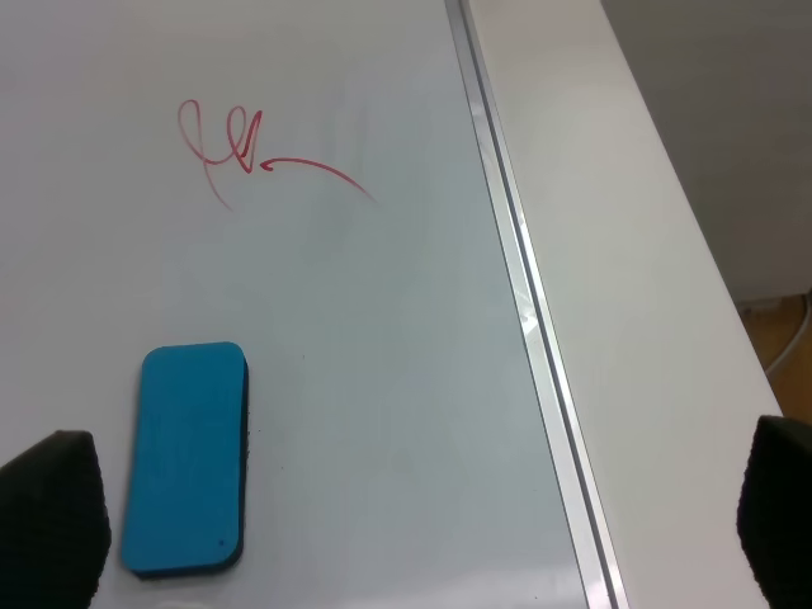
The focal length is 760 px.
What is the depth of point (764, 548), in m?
0.116
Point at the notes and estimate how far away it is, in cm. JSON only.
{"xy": [248, 152], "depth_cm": 53.0}
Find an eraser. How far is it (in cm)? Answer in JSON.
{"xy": [185, 458], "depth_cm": 38.8}
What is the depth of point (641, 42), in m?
0.819
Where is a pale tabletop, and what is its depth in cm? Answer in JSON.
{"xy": [635, 254], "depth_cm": 48.4}
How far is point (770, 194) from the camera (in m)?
1.058
